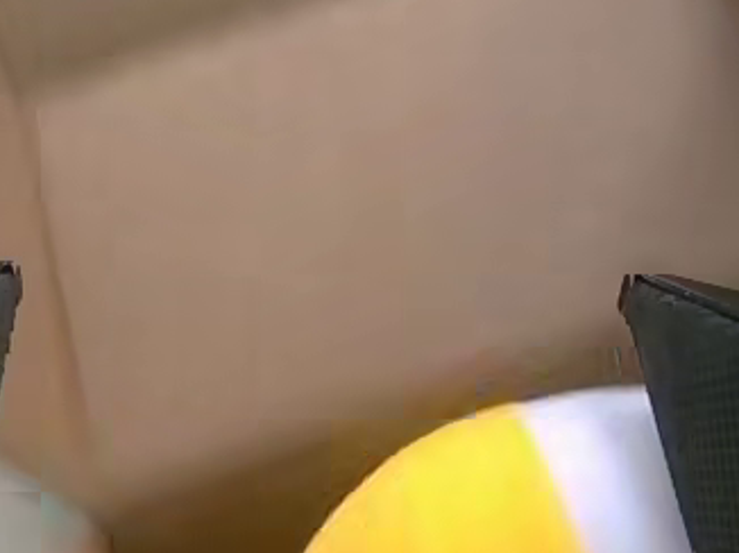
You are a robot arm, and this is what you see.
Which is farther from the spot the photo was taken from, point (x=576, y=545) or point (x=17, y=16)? point (x=17, y=16)
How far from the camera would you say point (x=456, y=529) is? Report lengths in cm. 10.3 cm
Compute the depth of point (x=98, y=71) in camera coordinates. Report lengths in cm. 20.7 cm
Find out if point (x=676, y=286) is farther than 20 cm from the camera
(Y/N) N
